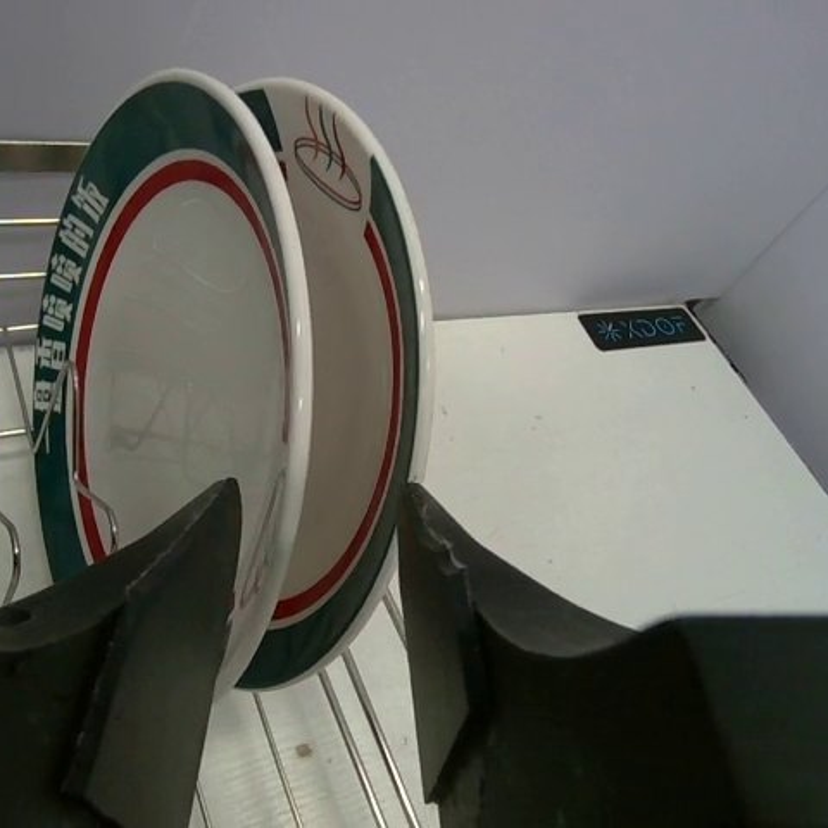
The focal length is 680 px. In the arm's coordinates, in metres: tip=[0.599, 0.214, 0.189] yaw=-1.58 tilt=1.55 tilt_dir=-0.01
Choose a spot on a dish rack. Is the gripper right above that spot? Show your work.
Dish rack: at (316, 751)
Going straight down, the gripper lands at: (285, 578)
Error right in the image ≈ 0.034 m
Error up in the image ≈ -0.017 m
Image right, in the arm's axes = (cos(yaw), sin(yaw)) = (cos(-1.58), sin(-1.58)) = (-0.009, -1.000)
Image up, in the arm's axes = (-sin(yaw), cos(yaw)) = (1.000, -0.009)
Move = error right × image right + error up × image up = 0.034 × (-0.009, -1.000) + (-0.017) × (1.000, -0.009) = (-0.017, -0.034) m
Goal = tip + move = (0.599, 0.214) + (-0.017, -0.034) = (0.582, 0.180) m
Length of the move = √((-0.017)² + (-0.034)²) = 0.038 m
Lined up (within 0.02 m)? 0.038 ≥ 0.02, so no
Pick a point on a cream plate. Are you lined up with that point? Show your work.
Cream plate: at (363, 249)
Going straight down, the gripper lands at: (285, 578)
Error right in the image ≈ 0.005 m
Error up in the image ≈ 0.065 m
Image right, in the arm's axes = (cos(yaw), sin(yaw)) = (cos(-1.58), sin(-1.58)) = (-0.009, -1.000)
Image up, in the arm's axes = (-sin(yaw), cos(yaw)) = (1.000, -0.009)
Move = error right × image right + error up × image up = 0.005 × (-0.009, -1.000) + 0.065 × (1.000, -0.009) = (0.065, -0.006) m
Goal = tip + move = (0.599, 0.214) + (0.065, -0.006) = (0.664, 0.208) m
Length of the move = √(0.065² + (-0.006)²) = 0.065 m
Lined up (within 0.02 m)? 0.065 ≥ 0.02, so no
